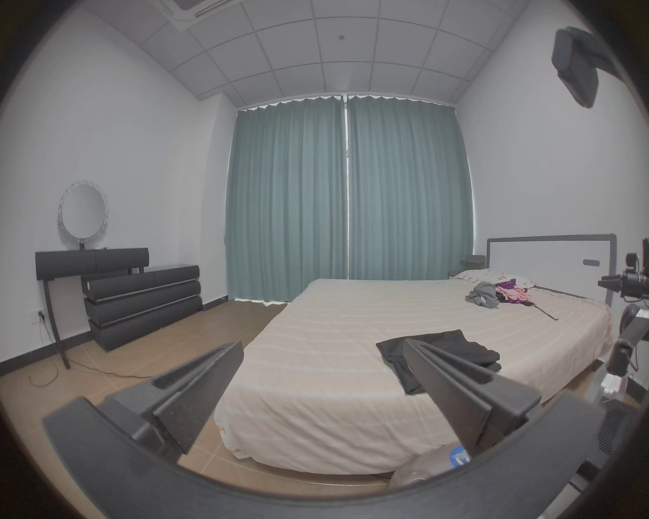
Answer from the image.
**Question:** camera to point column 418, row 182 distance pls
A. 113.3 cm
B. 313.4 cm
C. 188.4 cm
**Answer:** C

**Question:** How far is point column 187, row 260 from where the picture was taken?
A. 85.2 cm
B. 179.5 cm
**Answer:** B

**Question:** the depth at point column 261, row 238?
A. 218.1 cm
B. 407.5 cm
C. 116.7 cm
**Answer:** A

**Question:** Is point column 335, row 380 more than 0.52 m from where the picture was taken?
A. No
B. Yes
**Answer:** A

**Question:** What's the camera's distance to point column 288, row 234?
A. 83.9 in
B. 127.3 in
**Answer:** A

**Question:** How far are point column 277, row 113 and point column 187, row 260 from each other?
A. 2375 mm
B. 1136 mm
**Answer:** A

